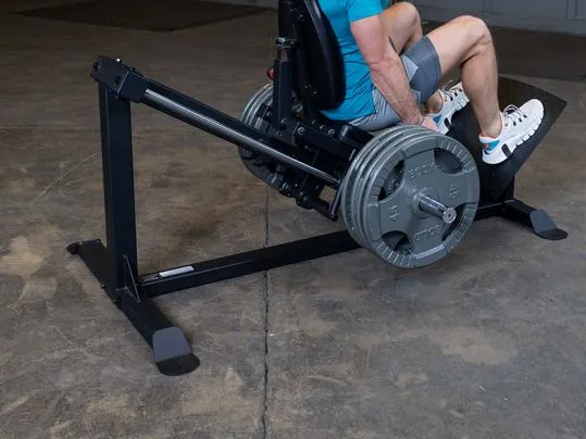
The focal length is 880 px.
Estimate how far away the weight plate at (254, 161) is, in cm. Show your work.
Edges: (266, 84), (279, 190)
Real size: about 36.2 cm
Size in the image = sqrt((279 - 266)^2 + (190 - 84)^2) = 107 px
Distance = focal length * real size / size in the image = 880 * 36.2 / 107 = 297.7 cm
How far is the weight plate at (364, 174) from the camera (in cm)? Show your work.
Edges: (385, 129), (361, 246)
Real size: about 33.7 cm
Size in the image = sqrt((385 - 361)^2 + (246 - 129)^2) = 119 px
Distance = focal length * real size / size in the image = 880 * 33.7 / 119 = 249.2 cm
